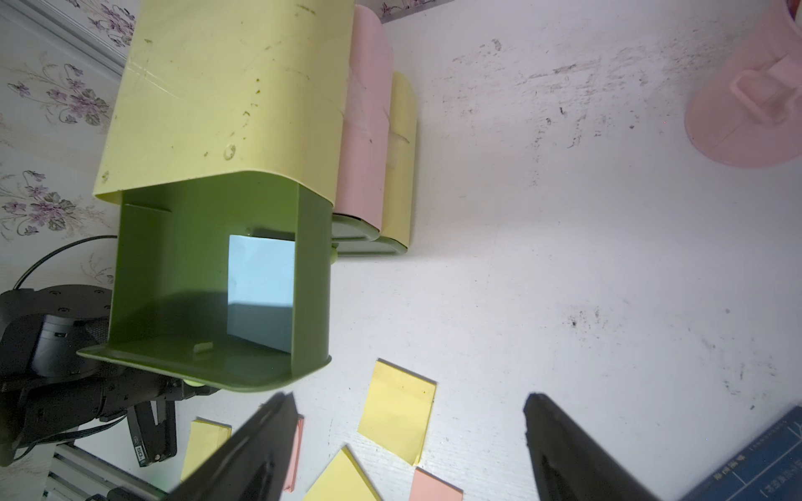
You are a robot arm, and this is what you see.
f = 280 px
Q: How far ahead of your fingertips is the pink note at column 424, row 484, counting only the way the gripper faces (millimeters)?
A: Roughly 96 millimeters.
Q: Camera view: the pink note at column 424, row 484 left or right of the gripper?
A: Right.
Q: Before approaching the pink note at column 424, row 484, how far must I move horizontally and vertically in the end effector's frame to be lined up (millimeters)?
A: 21 millimeters to the right, 245 millimeters down.
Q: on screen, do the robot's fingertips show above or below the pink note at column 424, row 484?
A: Above.
